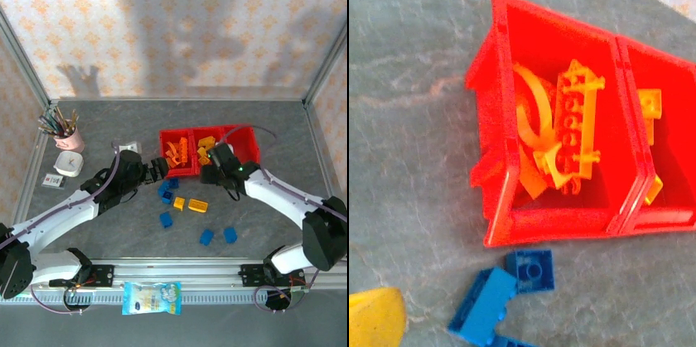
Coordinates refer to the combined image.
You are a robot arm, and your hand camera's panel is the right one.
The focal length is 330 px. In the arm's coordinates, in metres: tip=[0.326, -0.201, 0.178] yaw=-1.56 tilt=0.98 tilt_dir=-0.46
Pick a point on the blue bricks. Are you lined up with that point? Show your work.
Blue bricks: at (531, 270)
Spot straight below the gripper: (427, 308)
Error right in the picture ~ 0.070 m
Error up in the picture ~ 0.029 m
Picture right, in the arm's axes = (cos(yaw), sin(yaw)) = (cos(-1.56), sin(-1.56)) = (0.011, -1.000)
Picture up, in the arm's axes = (-sin(yaw), cos(yaw)) = (1.000, 0.011)
Move = error right * picture right + error up * picture up = 0.070 * (0.011, -1.000) + 0.029 * (1.000, 0.011) = (0.030, -0.070) m
New position = tip + move = (0.326, -0.201) + (0.030, -0.070) = (0.356, -0.271) m
Distance to move = sqrt(0.030**2 + (-0.070)**2) = 0.076 m
Lined up (within 0.02 m)? 0.076 >= 0.02, so no
